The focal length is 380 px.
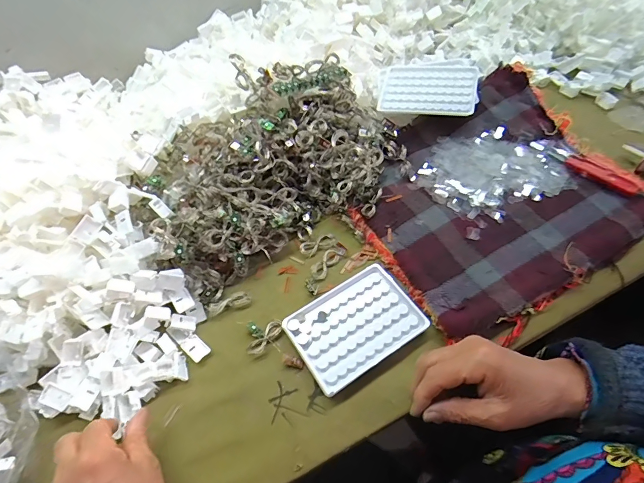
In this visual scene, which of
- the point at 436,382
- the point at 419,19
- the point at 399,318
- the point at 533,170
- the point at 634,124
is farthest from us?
the point at 419,19

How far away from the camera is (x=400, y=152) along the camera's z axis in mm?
529

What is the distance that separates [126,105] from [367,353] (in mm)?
509

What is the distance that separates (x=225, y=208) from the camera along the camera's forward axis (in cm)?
44.1

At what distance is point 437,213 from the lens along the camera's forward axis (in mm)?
478

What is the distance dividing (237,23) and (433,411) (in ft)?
2.15

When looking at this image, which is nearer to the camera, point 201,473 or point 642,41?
point 201,473

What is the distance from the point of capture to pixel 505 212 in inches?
18.45

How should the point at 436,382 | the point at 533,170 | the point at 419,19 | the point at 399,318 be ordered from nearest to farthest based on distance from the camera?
1. the point at 436,382
2. the point at 399,318
3. the point at 533,170
4. the point at 419,19

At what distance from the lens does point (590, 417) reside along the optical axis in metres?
0.30

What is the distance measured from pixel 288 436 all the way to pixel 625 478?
26.1 centimetres

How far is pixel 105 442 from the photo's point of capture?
0.28 m

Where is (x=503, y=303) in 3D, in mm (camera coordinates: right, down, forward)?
(193, 66, 405)

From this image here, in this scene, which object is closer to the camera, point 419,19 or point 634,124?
point 634,124

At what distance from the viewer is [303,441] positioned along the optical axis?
1.175 feet

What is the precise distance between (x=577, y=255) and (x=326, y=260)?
0.934 ft

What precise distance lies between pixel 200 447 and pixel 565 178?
0.53m

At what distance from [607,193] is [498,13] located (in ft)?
1.29

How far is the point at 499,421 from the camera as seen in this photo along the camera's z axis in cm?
29.6

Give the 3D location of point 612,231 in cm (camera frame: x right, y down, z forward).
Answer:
(33.9, -1.1, 44.6)

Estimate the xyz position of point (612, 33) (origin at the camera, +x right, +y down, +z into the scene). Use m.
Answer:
(0.469, -0.335, 0.622)

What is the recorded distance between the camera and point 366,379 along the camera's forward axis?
0.38 metres

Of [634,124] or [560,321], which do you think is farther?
[634,124]
